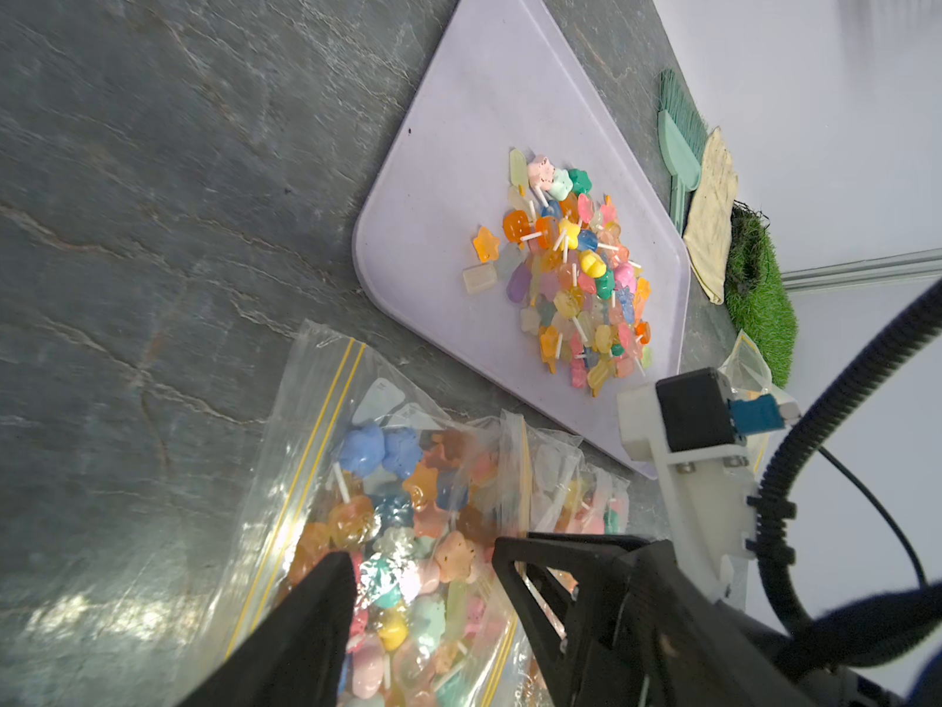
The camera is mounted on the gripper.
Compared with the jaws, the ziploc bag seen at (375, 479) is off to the left.
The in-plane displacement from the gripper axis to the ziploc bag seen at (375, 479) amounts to 0.051 metres left and 0.050 metres down.
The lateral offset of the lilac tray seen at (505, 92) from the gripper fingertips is 0.016 metres right.
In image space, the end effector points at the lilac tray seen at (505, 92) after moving up.
